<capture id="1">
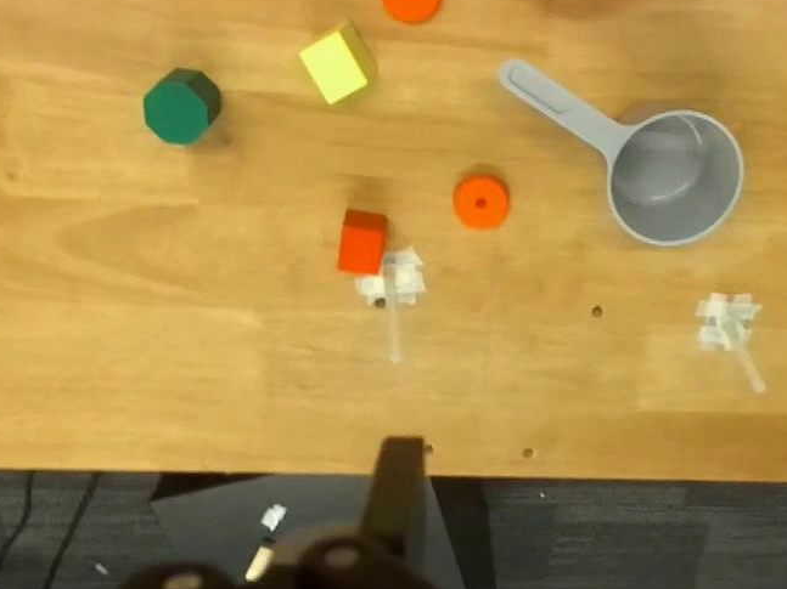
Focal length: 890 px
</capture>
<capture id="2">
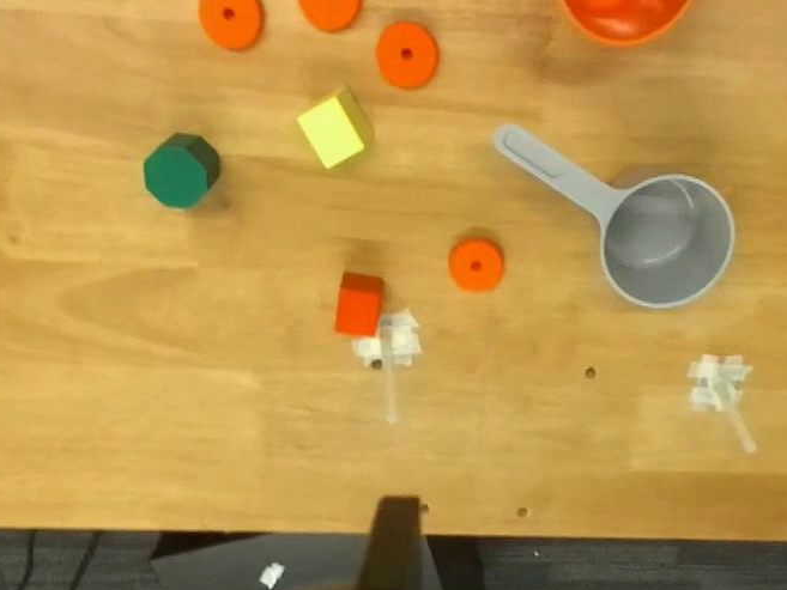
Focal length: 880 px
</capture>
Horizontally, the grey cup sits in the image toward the right.
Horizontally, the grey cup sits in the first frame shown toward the right.
